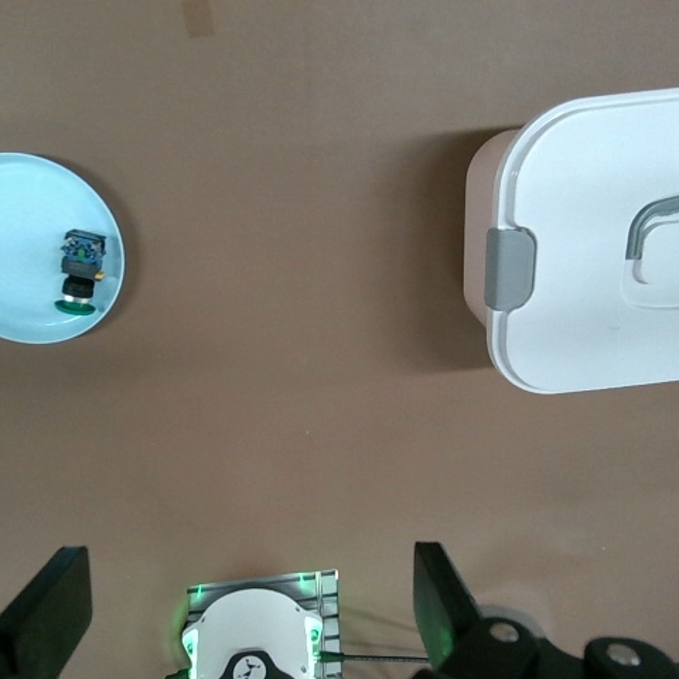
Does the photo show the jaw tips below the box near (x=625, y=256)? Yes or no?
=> Yes.
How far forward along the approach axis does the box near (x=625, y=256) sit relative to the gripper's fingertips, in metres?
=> Around 0.269 metres.
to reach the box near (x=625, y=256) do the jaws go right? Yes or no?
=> Yes.
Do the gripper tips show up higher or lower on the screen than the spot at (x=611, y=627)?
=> Higher.
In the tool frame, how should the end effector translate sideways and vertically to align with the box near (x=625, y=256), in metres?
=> 0.270 metres to the right, 0.108 metres up.
